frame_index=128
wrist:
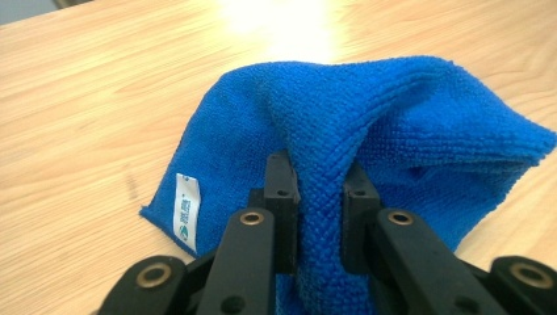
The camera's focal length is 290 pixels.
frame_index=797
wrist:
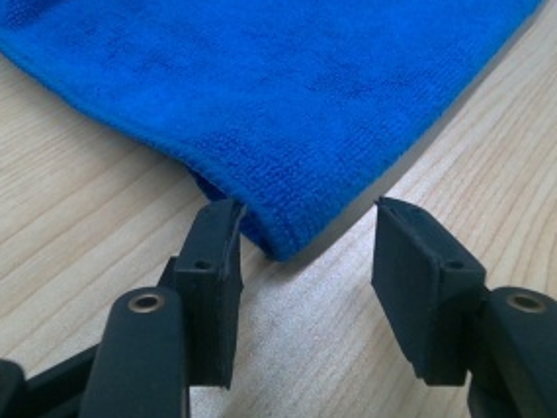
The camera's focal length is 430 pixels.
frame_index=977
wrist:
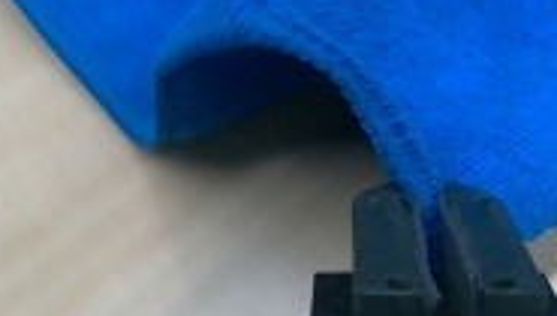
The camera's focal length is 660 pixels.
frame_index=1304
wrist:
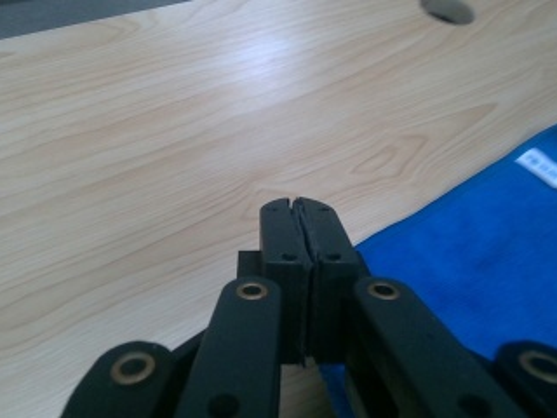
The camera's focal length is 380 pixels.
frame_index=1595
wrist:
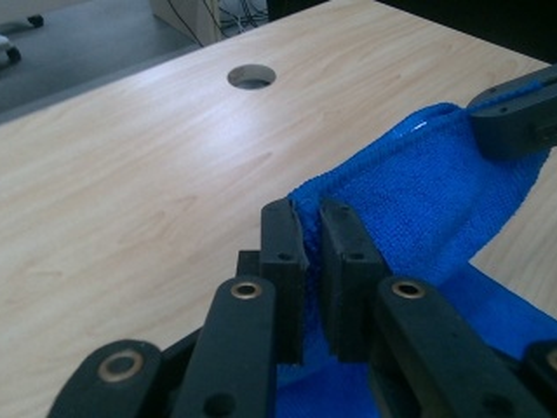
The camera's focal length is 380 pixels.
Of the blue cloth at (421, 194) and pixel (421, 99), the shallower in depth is the blue cloth at (421, 194).
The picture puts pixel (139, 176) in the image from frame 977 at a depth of 158 millimeters.
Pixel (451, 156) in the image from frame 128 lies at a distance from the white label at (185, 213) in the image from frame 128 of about 112 millimeters.
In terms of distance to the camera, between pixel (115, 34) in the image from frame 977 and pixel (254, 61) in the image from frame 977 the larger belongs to pixel (115, 34) in the image from frame 977.
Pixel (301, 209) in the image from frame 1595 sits 110 millimeters from the camera.
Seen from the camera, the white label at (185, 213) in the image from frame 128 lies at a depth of 135 millimeters.
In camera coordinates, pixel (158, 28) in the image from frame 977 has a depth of 175 millimeters.
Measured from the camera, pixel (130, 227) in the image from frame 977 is 151 millimeters away.
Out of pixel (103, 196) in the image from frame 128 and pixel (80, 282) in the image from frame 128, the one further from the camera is pixel (103, 196) in the image from frame 128.
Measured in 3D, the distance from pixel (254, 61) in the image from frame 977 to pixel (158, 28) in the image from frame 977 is 48 millimeters.
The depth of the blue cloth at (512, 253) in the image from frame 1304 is 198 millimeters.
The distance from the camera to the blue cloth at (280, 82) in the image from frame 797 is 150 millimeters.
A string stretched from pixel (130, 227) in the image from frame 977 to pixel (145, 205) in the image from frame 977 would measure 6 millimeters.
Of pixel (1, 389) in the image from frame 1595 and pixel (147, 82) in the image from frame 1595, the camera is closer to pixel (1, 389) in the image from frame 1595.
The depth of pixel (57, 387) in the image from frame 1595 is 186 millimeters.
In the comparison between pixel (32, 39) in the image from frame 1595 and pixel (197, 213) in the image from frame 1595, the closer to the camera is pixel (197, 213) in the image from frame 1595.
